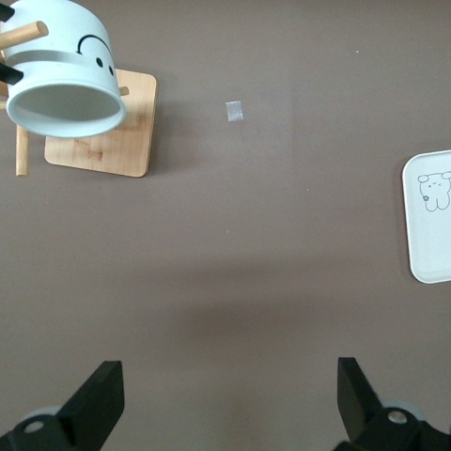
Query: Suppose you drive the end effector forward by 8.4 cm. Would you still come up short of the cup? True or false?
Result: True
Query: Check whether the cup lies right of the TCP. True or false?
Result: False
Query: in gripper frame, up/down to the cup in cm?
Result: up by 17.1
